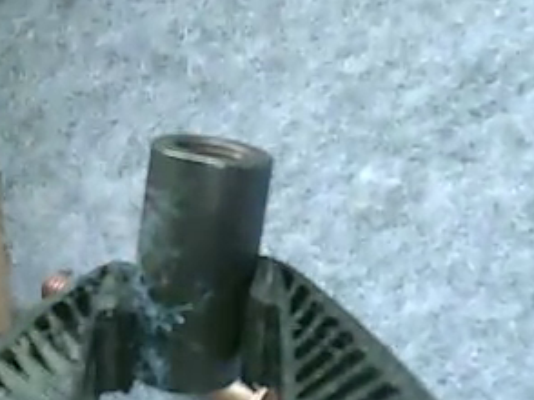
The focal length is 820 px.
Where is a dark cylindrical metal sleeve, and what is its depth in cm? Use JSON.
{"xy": [206, 199], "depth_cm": 10.7}
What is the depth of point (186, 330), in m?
0.11
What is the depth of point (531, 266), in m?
0.16
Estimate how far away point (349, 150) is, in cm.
18.5
